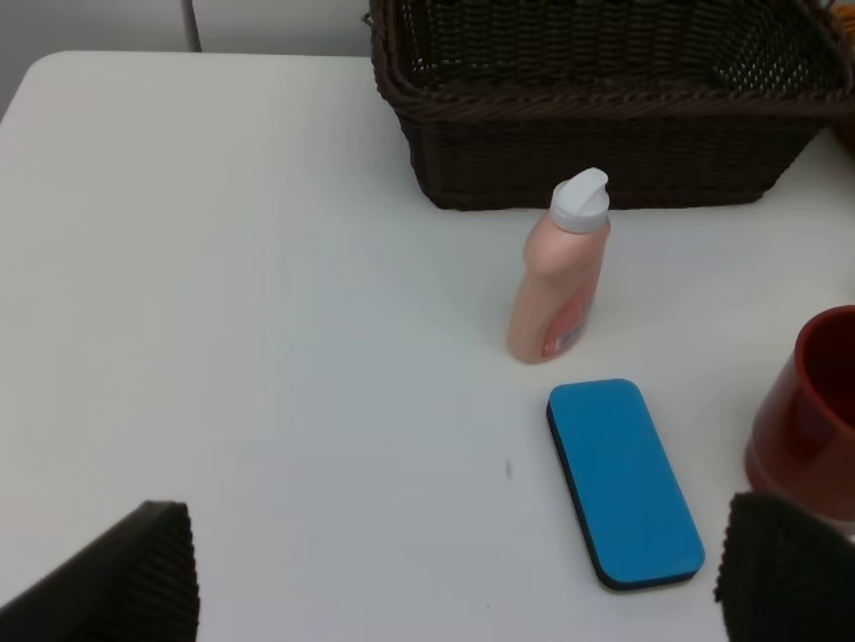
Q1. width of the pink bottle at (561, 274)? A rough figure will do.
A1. 4 cm

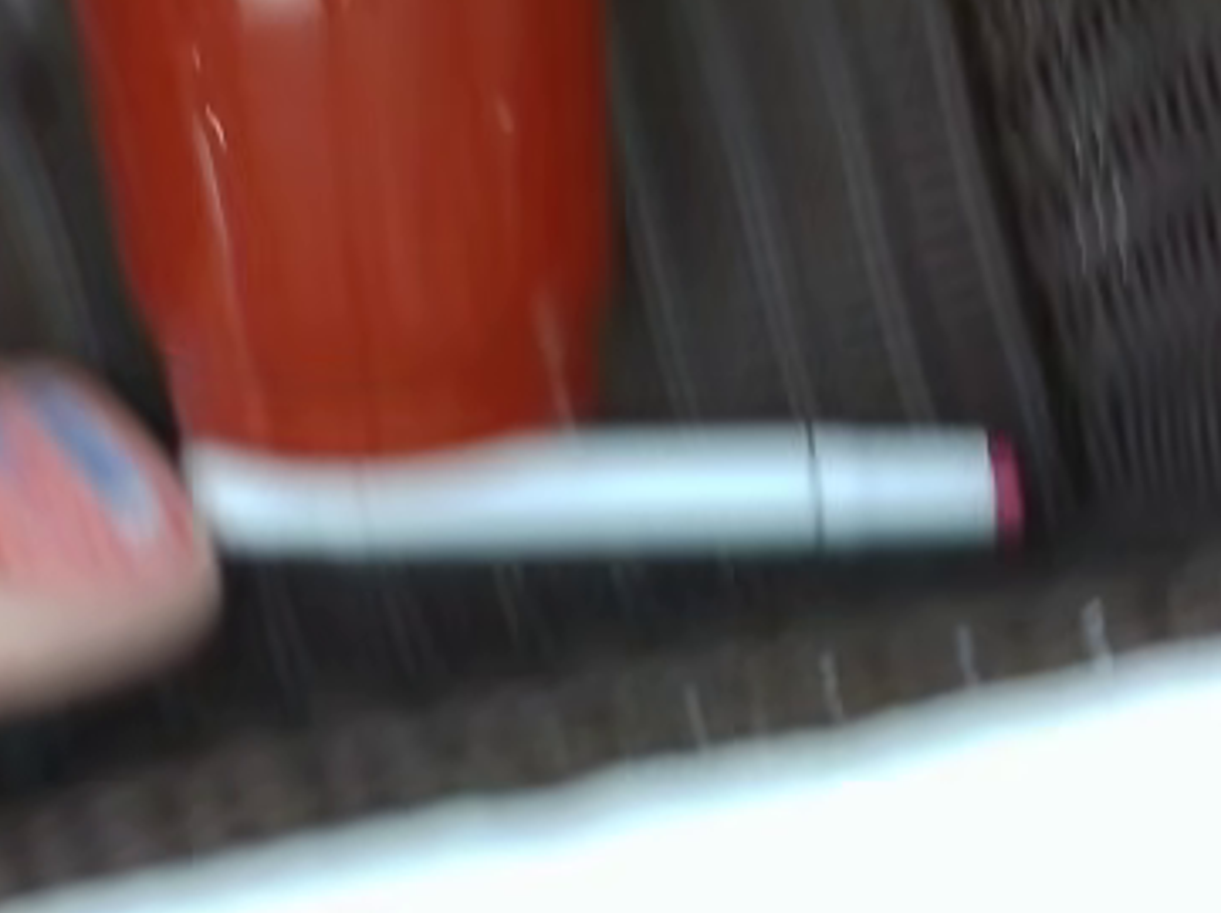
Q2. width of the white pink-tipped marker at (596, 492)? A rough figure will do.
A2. 2 cm

